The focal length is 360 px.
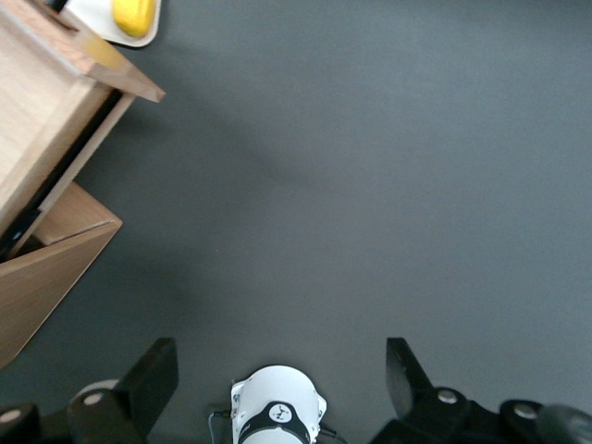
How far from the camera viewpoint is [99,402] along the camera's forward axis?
3.87 inches

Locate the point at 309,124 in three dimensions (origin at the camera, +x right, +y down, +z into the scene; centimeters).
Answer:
(1.5, -16.2, 58.8)

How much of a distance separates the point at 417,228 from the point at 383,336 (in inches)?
8.54

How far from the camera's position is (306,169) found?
60.5 cm

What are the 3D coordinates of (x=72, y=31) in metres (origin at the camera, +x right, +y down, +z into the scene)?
(-0.184, -0.154, 0.285)

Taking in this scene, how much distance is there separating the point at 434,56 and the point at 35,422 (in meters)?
0.635

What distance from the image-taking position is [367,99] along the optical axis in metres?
0.579

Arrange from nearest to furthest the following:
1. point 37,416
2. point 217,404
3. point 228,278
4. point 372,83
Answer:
point 37,416 < point 372,83 < point 228,278 < point 217,404

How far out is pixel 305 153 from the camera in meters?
0.598

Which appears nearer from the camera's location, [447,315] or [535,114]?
[535,114]

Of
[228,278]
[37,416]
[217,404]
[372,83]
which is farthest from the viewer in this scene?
[217,404]

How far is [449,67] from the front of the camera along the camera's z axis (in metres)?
0.569

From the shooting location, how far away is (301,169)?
1.984 feet

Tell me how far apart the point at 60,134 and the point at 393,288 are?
550 millimetres

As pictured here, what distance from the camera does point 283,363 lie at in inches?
27.02

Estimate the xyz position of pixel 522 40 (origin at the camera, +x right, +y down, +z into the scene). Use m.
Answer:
(0.352, -0.290, 0.560)

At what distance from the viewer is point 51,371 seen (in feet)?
2.262

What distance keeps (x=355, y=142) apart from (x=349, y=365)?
421mm

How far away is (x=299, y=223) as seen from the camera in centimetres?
62.5

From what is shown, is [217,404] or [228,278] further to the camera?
[217,404]

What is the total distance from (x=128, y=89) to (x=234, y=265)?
0.375 meters

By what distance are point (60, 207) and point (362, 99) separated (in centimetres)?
49.9
